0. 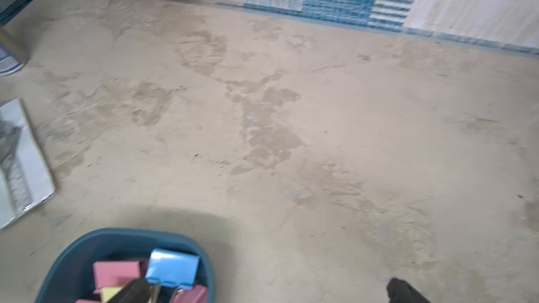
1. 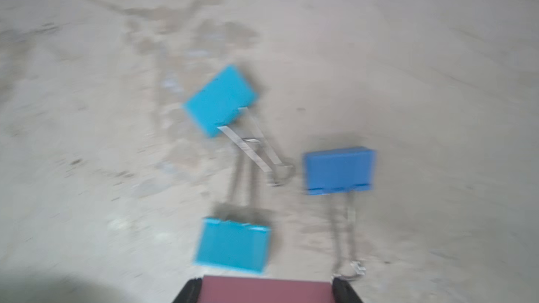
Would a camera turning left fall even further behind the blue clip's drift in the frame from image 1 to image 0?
no
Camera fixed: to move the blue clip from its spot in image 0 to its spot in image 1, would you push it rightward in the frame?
yes
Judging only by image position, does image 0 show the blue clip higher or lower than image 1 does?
lower
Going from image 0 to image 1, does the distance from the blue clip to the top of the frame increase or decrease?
decrease
